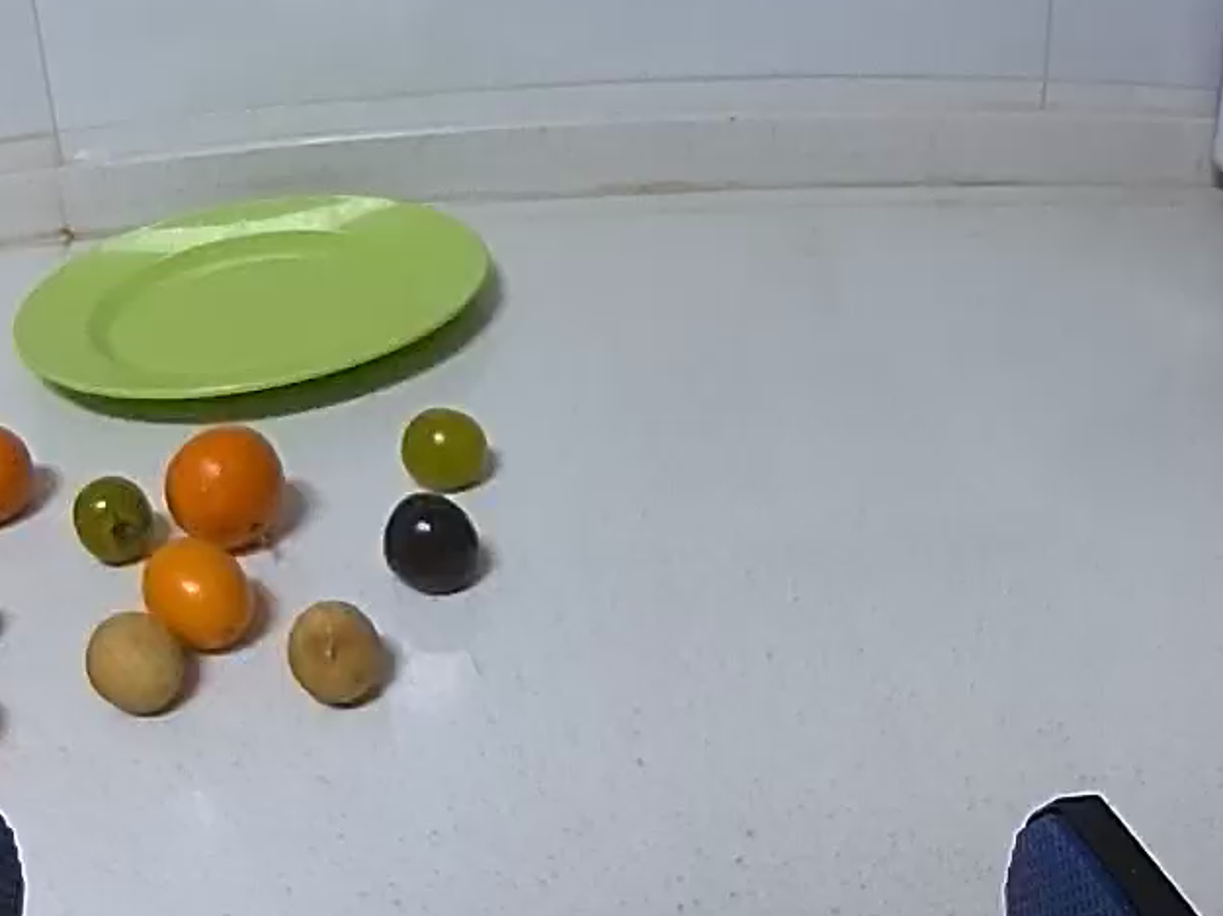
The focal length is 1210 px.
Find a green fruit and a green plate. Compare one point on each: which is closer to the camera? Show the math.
Green fruit: at (110, 516), depth ≈ 37.6 cm
Green plate: at (305, 288), depth ≈ 57.1 cm
Comparison: 37.6 < 57.1
Answer: green fruit
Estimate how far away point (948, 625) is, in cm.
34.0
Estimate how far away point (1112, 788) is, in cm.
27.7
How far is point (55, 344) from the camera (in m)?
0.508
